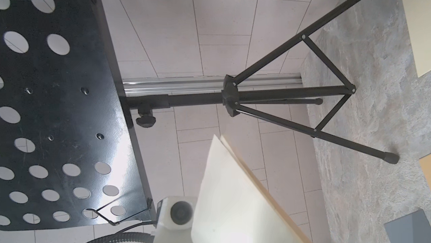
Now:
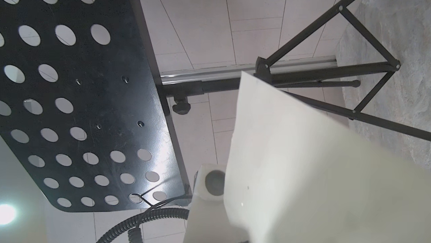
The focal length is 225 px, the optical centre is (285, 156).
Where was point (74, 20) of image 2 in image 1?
[28, 28]
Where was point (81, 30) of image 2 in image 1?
[35, 38]
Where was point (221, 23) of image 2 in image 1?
[189, 36]
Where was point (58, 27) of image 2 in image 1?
[7, 33]
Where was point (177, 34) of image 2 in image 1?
[142, 43]
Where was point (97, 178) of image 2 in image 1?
[45, 193]
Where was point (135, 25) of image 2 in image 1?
[99, 39]
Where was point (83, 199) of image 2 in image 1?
[25, 216]
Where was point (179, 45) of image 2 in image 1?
[143, 53]
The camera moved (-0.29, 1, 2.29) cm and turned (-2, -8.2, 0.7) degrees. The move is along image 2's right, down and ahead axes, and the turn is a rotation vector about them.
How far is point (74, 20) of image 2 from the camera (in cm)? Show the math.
Same point in image 1: (28, 28)
Lens distortion: small, but non-square pixels can throw off triangulation
Depth by eye ≈ 28.9 cm
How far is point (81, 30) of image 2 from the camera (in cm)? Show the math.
Same point in image 1: (35, 38)
Lens distortion: small, but non-square pixels can throw off triangulation
Depth by eye ≈ 29.4 cm
